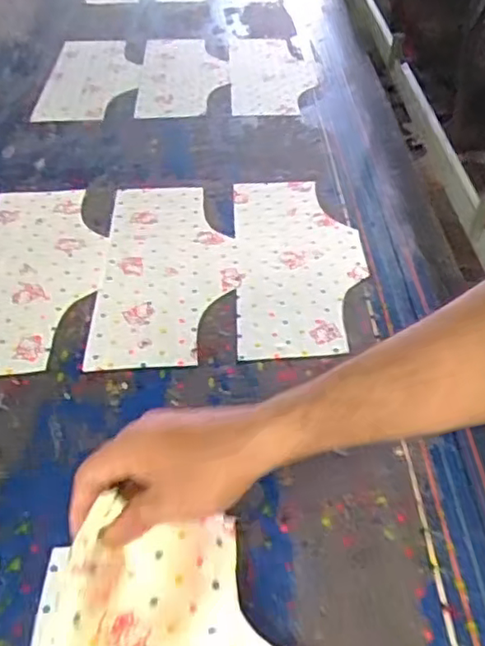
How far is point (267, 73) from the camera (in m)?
1.123
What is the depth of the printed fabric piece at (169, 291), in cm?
73.5
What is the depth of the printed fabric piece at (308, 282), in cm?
75.0
